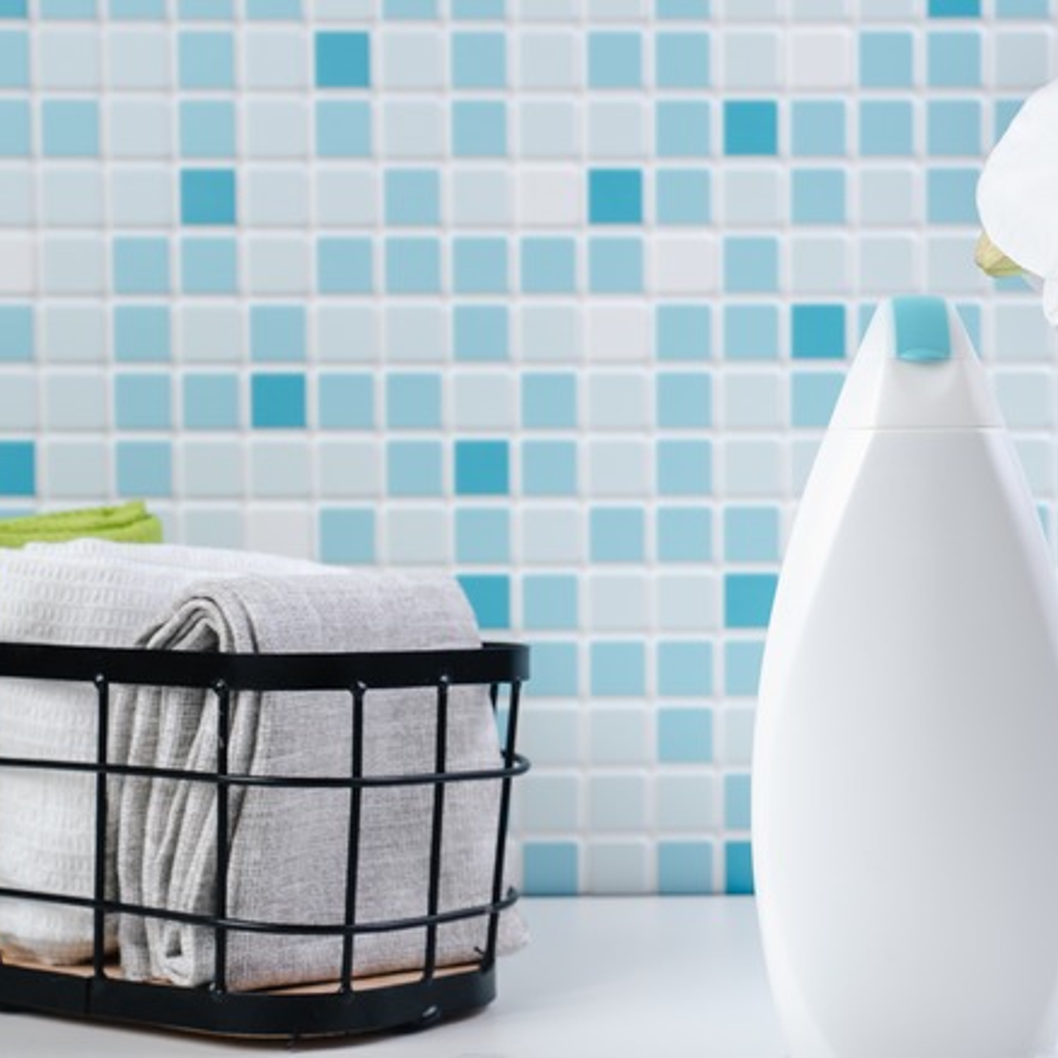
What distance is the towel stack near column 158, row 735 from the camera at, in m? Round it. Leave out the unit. 0.80
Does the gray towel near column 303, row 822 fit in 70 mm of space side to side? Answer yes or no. No
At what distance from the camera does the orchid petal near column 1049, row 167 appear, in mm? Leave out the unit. 718
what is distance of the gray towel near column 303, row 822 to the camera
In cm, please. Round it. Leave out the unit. 79
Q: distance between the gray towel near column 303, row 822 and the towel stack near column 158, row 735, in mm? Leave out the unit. 55
